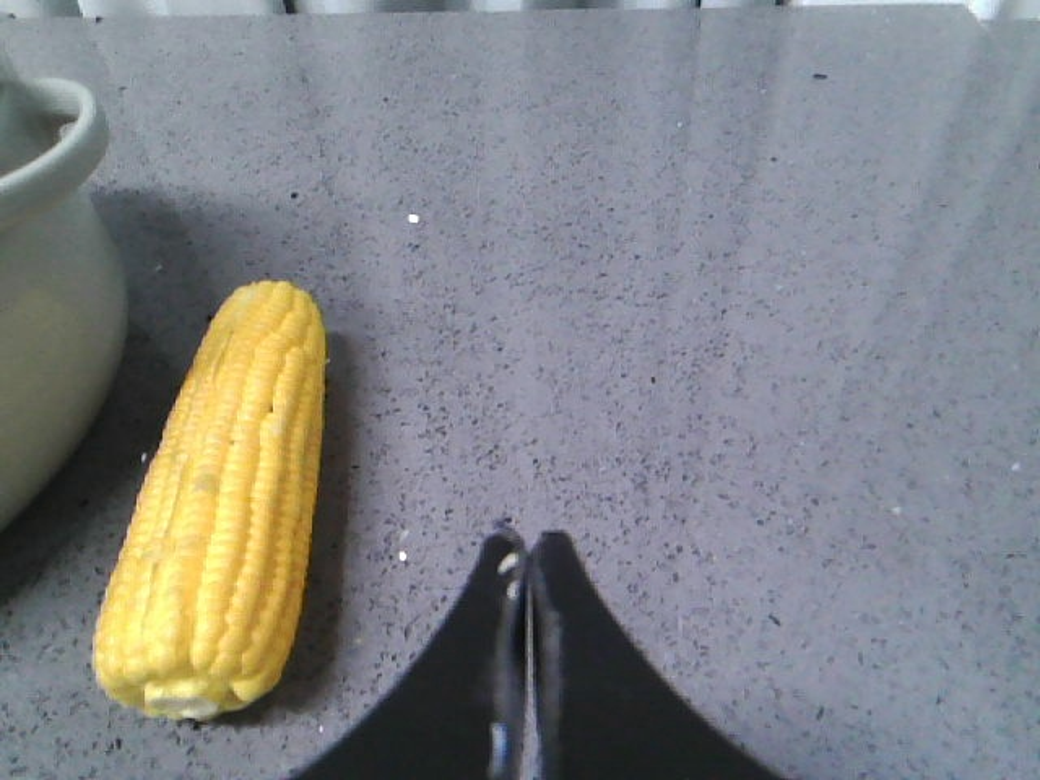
To grasp the corn, the gripper must open about 0.05 metres.
The depth of the corn is 0.21 metres.
Physically, the corn is about 0.15 metres in length.
